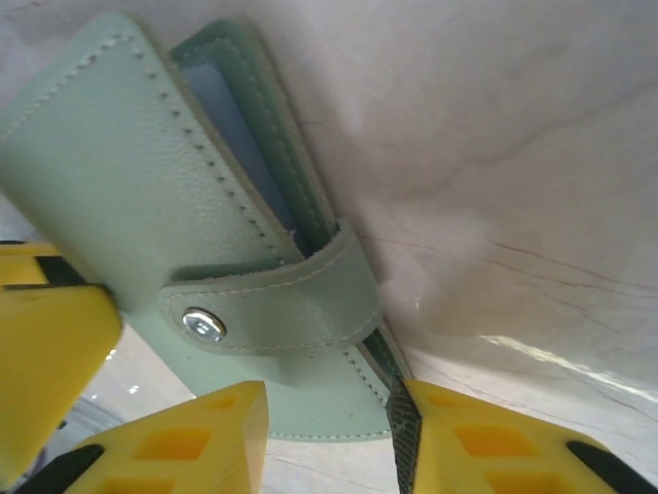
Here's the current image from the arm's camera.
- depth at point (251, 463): 0.076 m
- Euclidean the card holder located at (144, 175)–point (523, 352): 0.084 m
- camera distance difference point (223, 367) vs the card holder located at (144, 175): 0.037 m
